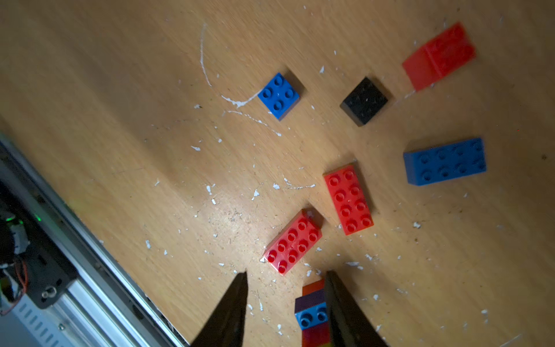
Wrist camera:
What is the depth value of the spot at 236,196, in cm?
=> 23.4 centimetres
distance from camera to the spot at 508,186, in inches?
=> 7.9 inches
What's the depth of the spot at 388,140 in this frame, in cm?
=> 20.9 centimetres
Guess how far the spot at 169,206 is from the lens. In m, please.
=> 0.245 metres
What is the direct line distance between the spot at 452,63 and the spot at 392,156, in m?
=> 0.087 metres
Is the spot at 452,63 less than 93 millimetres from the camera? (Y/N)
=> N
